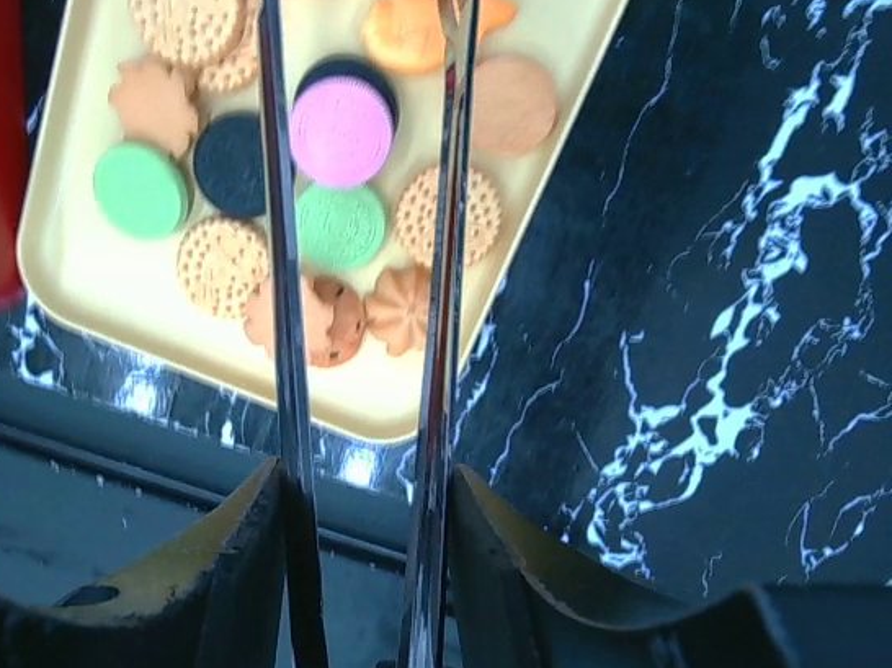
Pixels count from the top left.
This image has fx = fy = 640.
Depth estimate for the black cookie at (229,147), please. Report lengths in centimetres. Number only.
28.3

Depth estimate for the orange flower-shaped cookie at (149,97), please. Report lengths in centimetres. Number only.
27.4

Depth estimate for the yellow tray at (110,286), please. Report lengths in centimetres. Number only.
31.8

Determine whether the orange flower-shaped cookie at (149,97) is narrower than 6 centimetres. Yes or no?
Yes

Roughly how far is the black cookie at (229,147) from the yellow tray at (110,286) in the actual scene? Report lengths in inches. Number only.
3.7

